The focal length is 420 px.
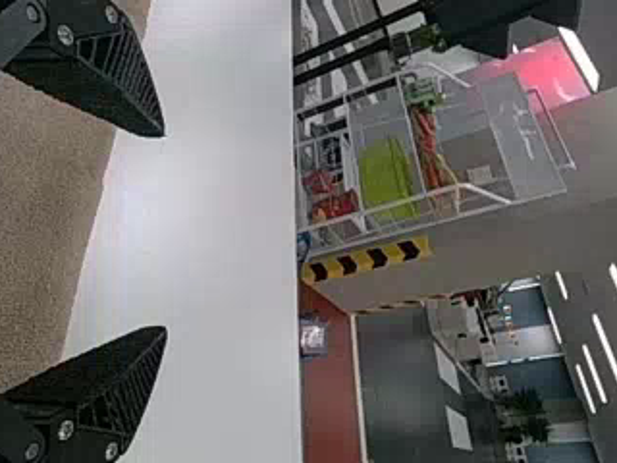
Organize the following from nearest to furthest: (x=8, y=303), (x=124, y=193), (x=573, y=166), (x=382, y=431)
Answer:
(x=8, y=303), (x=124, y=193), (x=573, y=166), (x=382, y=431)

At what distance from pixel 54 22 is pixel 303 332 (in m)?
2.211

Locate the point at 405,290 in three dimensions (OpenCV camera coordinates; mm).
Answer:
(672, 404, 2855)

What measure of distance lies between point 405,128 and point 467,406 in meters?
7.655

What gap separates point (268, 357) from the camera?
52.6cm

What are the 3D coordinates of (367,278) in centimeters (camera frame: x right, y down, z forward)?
(38.0, 30.3, 267.6)

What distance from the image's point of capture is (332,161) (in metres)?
2.518

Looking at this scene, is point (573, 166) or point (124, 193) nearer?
point (124, 193)

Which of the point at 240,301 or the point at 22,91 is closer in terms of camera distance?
the point at 22,91

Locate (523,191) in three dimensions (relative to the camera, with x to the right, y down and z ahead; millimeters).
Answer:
(923, -170, 1749)

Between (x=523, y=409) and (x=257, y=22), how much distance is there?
490.88 inches

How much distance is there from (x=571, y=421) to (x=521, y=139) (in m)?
11.312

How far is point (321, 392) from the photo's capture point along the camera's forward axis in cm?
272.9

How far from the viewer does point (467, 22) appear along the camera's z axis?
204.4 centimetres

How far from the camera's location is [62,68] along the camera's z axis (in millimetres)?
160

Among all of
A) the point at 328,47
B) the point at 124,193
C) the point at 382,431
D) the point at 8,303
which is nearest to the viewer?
the point at 8,303

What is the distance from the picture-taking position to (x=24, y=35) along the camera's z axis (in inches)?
5.26

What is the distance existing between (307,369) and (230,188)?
227.9 cm

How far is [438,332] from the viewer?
7096mm

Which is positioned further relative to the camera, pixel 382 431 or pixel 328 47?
pixel 382 431

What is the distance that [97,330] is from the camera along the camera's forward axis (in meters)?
0.328

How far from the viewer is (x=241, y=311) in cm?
50.4

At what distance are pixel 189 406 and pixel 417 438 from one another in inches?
184.12
